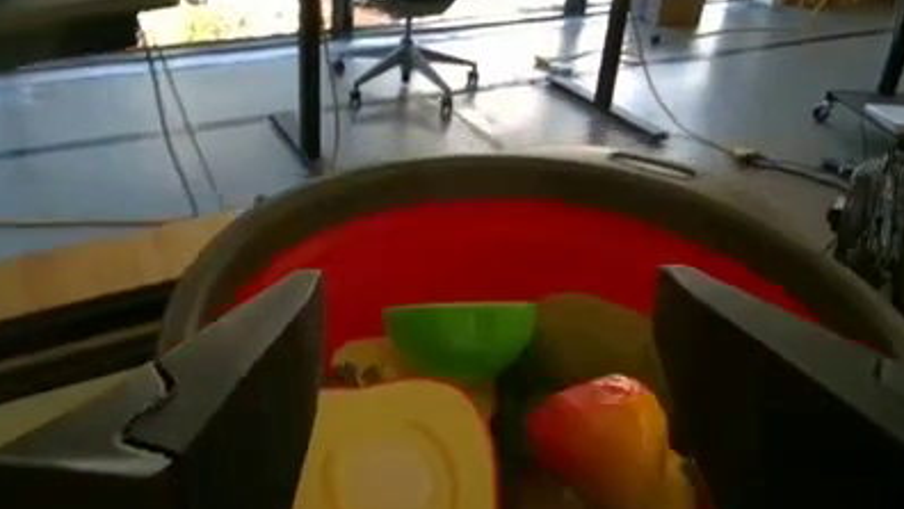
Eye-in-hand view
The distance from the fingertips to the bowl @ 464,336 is 0.113 metres.
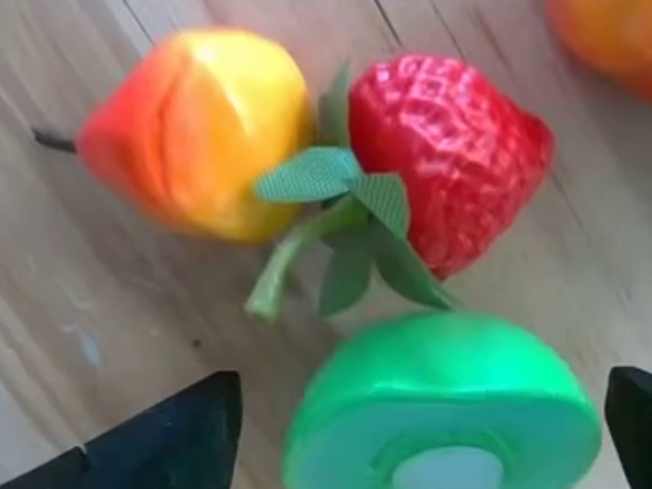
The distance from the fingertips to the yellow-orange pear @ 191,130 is 0.061 metres.
